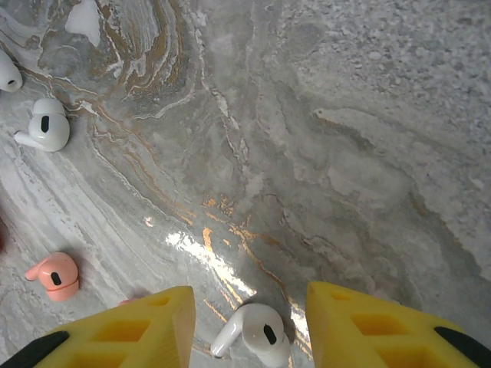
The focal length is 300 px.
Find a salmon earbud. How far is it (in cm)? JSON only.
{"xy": [54, 274], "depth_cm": 13.2}
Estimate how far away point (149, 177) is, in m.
0.12
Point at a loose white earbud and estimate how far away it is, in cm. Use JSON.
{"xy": [257, 331], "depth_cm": 9.9}
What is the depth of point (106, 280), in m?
0.14
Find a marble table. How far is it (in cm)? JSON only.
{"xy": [368, 138], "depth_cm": 9.5}
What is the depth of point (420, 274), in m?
0.09
